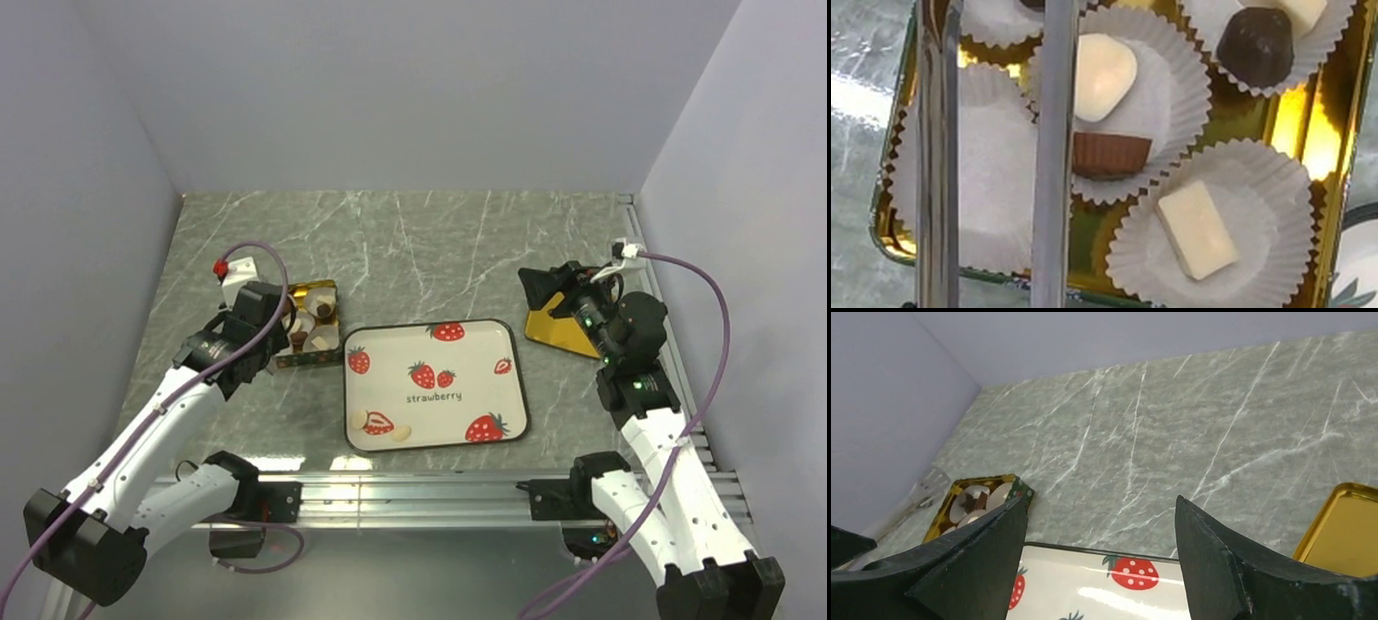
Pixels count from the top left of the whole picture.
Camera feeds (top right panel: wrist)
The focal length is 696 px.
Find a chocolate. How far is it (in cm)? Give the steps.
Pixel: (1106, 77)
Edges: (1104, 118), (1107, 36)
Size in the image = sqrt((1107 - 1104)^2 + (118 - 36)^2) = 82 px
Physical size ≈ 3.3 cm
Depth = focal length * physical size / size in the image = 696 * 3.3 / 82 = 28.0 cm
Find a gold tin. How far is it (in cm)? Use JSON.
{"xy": [1331, 117], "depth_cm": 26.7}
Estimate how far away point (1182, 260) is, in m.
0.288
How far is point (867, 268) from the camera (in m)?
0.298
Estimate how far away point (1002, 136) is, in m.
0.292
